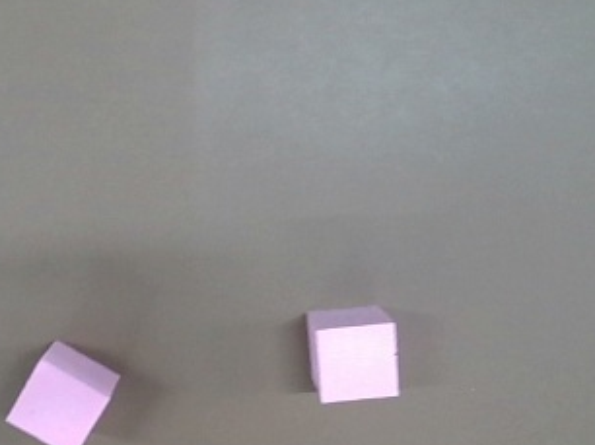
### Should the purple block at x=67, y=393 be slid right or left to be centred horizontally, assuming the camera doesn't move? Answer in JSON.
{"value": "right"}

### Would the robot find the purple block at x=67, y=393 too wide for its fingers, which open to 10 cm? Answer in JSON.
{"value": false}

